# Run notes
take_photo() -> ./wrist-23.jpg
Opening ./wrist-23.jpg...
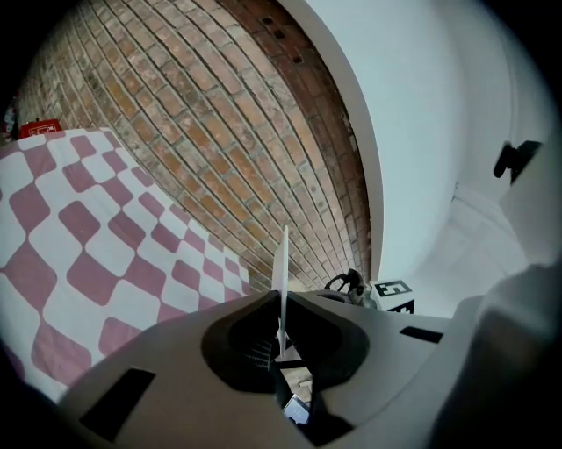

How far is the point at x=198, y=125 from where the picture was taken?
Somewhere near 0.307 m.

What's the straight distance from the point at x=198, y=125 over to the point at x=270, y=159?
approx 0.251 m

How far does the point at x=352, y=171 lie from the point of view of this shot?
The point at x=352, y=171 sits about 0.524 m away.

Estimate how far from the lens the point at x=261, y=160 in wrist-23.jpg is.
Depth: 0.416 m.

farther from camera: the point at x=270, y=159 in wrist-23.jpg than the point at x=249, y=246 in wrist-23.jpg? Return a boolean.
False

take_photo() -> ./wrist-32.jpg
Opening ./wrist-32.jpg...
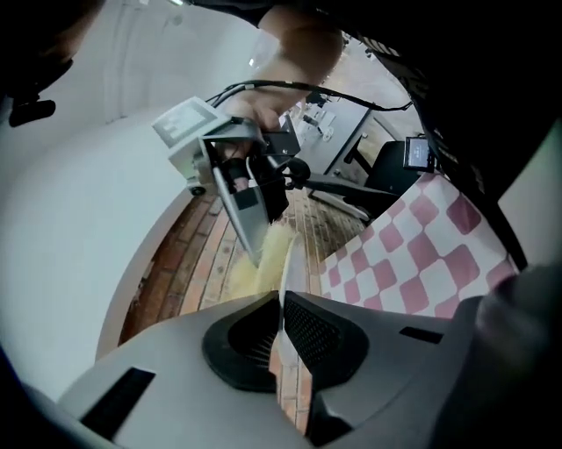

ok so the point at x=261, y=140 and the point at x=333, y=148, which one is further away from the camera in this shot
The point at x=333, y=148.

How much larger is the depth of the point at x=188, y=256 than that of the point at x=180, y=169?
Looks like 0.318 m.

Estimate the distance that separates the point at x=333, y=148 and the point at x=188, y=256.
1.077 m or so.

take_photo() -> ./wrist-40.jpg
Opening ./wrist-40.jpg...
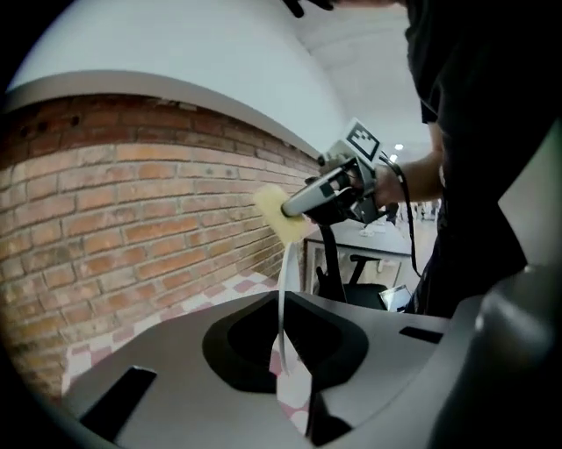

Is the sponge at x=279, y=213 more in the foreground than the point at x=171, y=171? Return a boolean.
True

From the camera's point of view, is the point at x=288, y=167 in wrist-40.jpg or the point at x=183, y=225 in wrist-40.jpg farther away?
I'd go with the point at x=288, y=167 in wrist-40.jpg.

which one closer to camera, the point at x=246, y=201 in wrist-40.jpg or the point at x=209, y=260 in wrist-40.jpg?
Closer: the point at x=209, y=260 in wrist-40.jpg

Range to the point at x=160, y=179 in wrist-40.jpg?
Roughly 0.305 m from the viewpoint.

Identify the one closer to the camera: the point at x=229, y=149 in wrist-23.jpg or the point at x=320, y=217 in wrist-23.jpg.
It looks like the point at x=229, y=149 in wrist-23.jpg is nearer.

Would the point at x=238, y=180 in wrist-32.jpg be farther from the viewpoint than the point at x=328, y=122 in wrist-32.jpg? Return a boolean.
False

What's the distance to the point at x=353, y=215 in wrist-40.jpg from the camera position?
Approximately 0.204 m.

